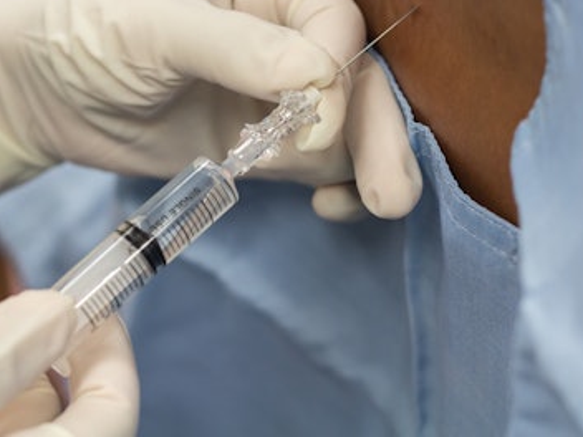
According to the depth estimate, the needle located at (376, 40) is 0.471 meters from the camera.
